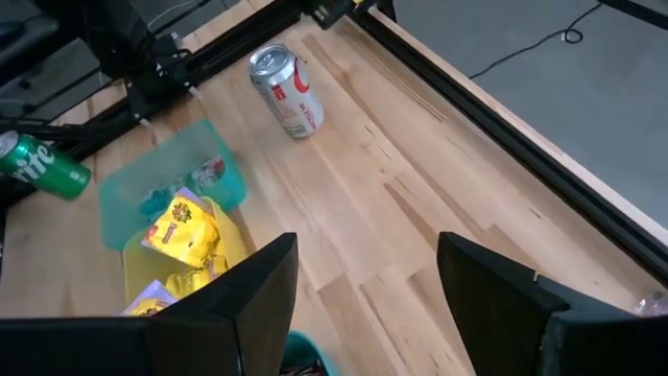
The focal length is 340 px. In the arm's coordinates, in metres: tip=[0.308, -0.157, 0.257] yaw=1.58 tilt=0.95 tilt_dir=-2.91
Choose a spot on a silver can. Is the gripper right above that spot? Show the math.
Silver can: pixel (277, 68)
Going straight down, the gripper lands at: (431, 348)
Gap right in the image: about -0.130 m
Gap up in the image: about 0.292 m
Image right, in the arm's axes = (cos(yaw), sin(yaw)) = (cos(1.58), sin(1.58)) = (-0.009, 1.000)
Image up, in the arm's axes = (-sin(yaw), cos(yaw)) = (-1.000, -0.009)
Move = gap right * image right + gap up * image up = -0.130 * (-0.009, 1.000) + 0.292 * (-1.000, -0.009) = (-0.291, -0.133) m
Goal = tip + move = (0.308, -0.157) + (-0.291, -0.133) = (0.017, -0.290) m
Distance to move = sqrt((-0.291)^2 + (-0.133)^2) = 0.320 m
Lined up (within 0.02 m)? 0.320 >= 0.02, so no
